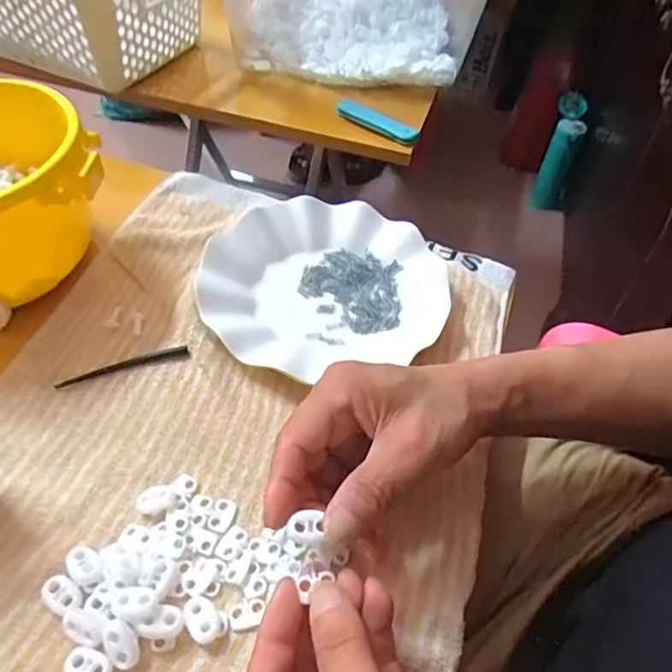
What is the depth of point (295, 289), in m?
0.420
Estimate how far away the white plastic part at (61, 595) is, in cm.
28.7
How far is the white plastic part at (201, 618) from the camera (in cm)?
28.5
